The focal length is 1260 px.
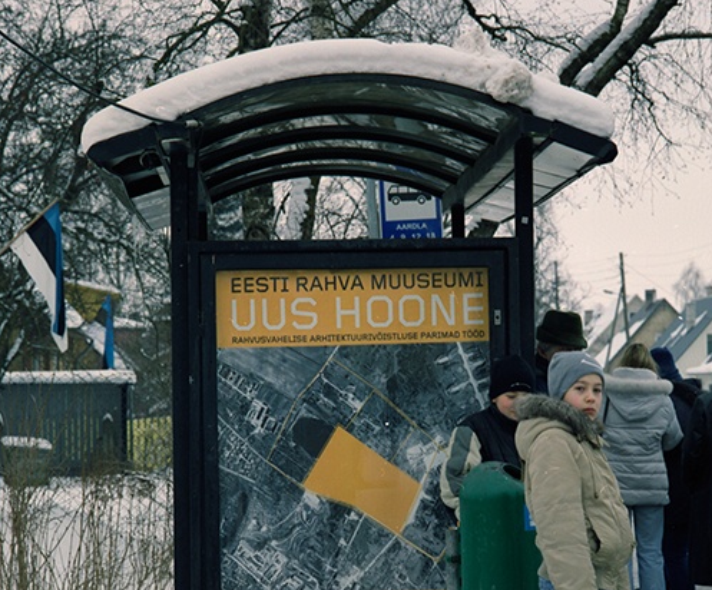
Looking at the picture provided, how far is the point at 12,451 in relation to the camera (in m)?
7.69

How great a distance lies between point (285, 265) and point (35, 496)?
3016 mm

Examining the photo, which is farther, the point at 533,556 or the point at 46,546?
the point at 46,546

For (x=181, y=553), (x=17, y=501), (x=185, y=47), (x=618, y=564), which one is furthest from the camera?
(x=185, y=47)

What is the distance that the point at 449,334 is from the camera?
5.59 m

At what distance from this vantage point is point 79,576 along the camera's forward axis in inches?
307

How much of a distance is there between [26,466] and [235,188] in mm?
2227

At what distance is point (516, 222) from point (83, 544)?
3810mm

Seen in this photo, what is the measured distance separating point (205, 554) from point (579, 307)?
1987 inches

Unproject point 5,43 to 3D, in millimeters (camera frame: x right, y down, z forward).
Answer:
(-4396, -3147, 15909)

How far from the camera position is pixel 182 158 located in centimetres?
561

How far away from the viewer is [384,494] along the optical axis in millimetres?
5540

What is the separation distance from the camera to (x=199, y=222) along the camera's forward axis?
19.9 ft

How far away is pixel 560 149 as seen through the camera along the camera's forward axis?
5753 mm

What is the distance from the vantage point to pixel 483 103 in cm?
535

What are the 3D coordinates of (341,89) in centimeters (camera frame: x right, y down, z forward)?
(-6, -89, 550)

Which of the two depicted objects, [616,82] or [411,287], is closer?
[411,287]

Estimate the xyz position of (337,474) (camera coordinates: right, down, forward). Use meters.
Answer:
(-0.08, 0.79, 5.53)

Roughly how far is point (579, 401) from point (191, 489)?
5.93ft

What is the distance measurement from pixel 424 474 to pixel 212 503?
936mm

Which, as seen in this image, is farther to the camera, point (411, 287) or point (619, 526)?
point (411, 287)

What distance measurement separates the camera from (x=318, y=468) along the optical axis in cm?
552

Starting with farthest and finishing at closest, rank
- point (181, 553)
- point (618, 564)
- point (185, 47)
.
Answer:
point (185, 47) > point (181, 553) > point (618, 564)
